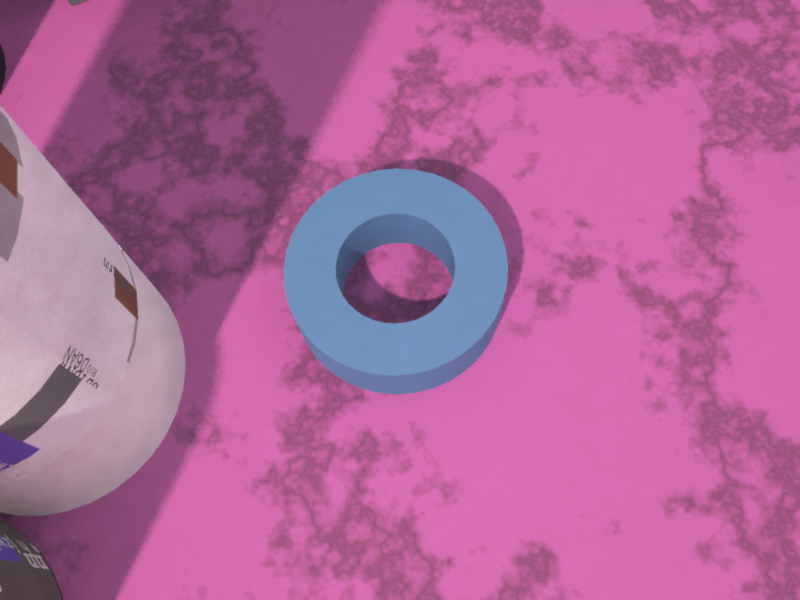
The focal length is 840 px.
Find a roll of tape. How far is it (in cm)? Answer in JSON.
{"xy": [371, 226], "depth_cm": 23.3}
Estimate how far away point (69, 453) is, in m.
0.190
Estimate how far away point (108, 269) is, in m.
0.183
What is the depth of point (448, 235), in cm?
22.6
